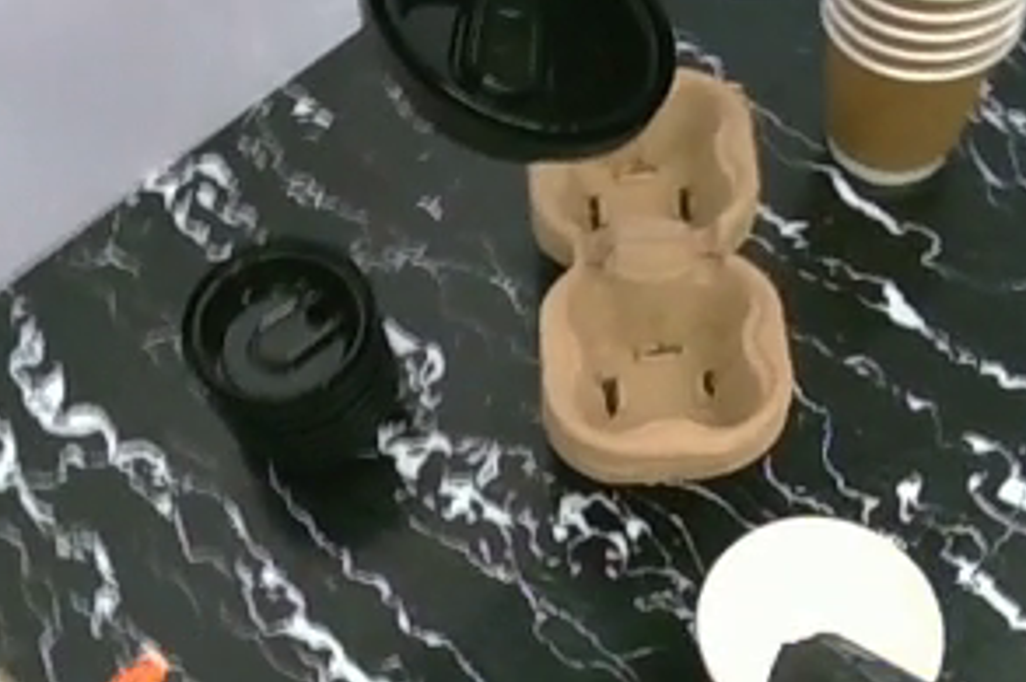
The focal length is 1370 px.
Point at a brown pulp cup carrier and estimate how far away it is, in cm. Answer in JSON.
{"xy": [667, 382], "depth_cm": 63.7}
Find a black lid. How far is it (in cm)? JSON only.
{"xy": [534, 61], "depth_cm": 39.1}
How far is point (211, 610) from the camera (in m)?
0.646
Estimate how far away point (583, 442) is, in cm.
58.6
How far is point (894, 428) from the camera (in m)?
0.638
